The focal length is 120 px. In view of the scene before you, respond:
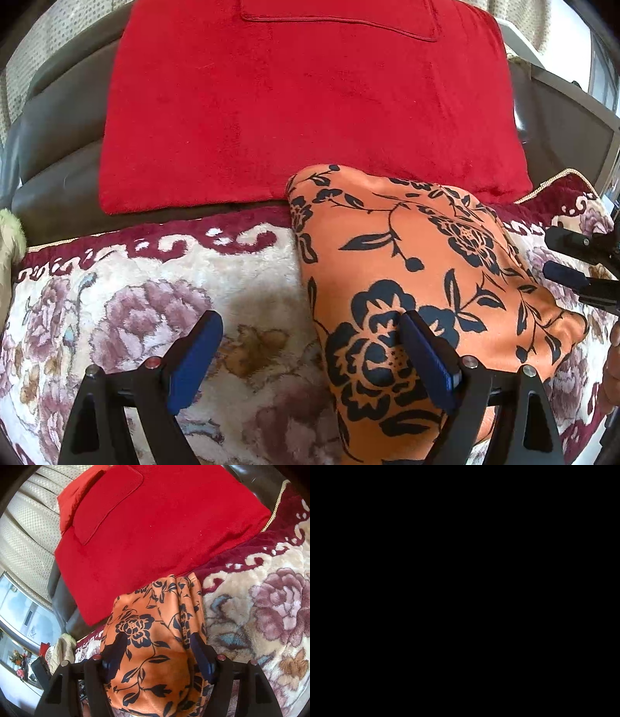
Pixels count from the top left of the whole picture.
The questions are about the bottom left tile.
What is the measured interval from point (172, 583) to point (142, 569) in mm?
157

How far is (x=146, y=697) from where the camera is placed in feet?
0.283

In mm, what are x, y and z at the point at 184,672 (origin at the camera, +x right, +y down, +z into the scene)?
(28, 73, 98)

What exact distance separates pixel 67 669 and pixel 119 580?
1.066 feet

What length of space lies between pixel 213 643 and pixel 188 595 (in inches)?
2.96

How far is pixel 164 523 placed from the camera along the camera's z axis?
0.245m

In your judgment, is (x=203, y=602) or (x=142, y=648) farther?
(x=203, y=602)

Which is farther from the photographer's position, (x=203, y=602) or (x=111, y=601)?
(x=111, y=601)

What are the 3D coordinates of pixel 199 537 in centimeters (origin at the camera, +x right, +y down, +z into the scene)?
(9.9, -13.8, 22.6)

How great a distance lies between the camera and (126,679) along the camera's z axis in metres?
0.118

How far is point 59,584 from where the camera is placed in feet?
1.740

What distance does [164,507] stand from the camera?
0.744ft

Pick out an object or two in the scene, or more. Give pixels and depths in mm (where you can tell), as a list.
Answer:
- folded silky orange floral garment (155,630): 146 mm
- blanket (261,610)
- red velvety cushion (155,523): 251 mm

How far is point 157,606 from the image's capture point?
17.3 cm

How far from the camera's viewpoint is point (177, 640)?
127 millimetres

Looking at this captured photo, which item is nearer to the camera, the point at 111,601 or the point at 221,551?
the point at 221,551

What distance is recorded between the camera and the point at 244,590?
13.8 centimetres

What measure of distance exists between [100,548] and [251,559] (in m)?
0.410
